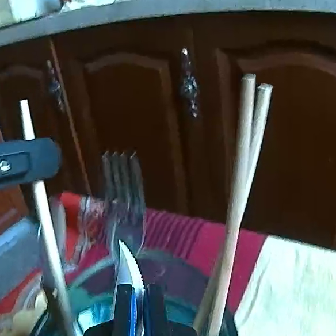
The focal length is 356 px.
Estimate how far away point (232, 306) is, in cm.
31.3
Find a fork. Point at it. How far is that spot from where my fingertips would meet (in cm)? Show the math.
Where the fingertips would meet: pixel (132, 303), depth ≈ 12.9 cm
Fork: pixel (124, 183), depth ≈ 19.6 cm
Ahead = object depth - fingertip depth = 19.6 - 12.9 = 6.7 cm
Right of the fingertips ≈ -0.4 cm
Down from the fingertips ≈ -4.9 cm
Distance = √(ahead² + right² + down²) = √(6.7² + (-0.4)² + (-4.9)²) = 8.3 cm
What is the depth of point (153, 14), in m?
0.636
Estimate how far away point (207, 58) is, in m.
0.645
